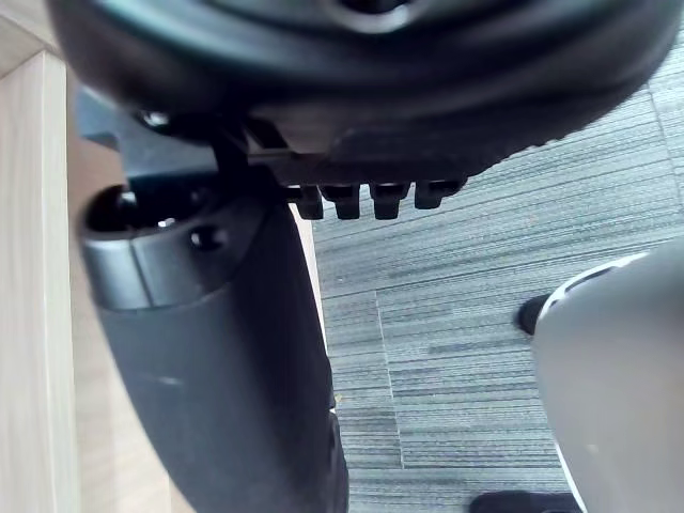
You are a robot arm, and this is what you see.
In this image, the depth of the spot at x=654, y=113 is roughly 0.48 m.
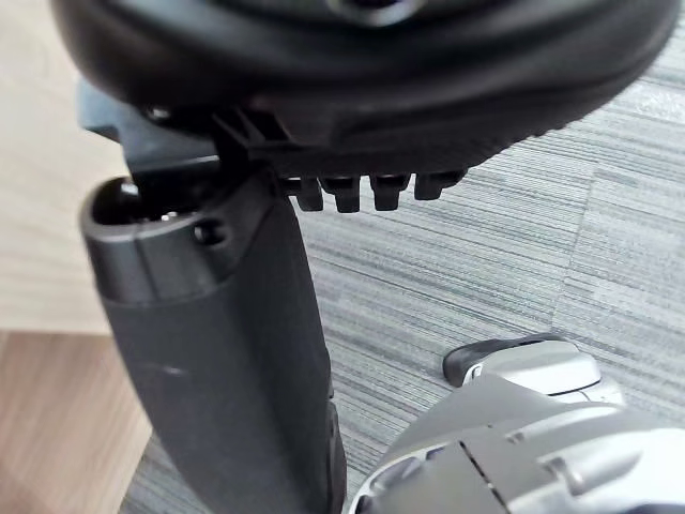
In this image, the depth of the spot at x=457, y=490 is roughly 0.12 m.
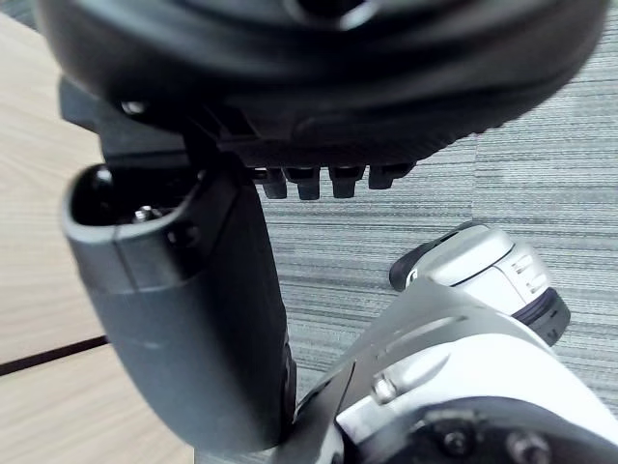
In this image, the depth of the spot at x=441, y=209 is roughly 0.54 m.
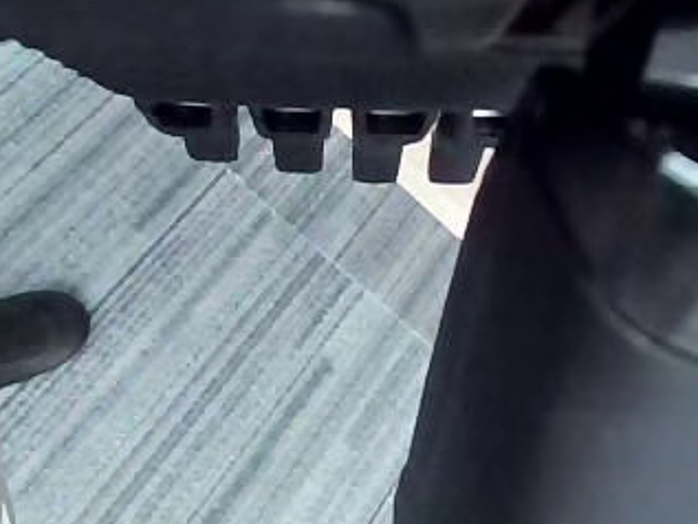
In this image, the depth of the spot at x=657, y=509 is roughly 0.05 m.
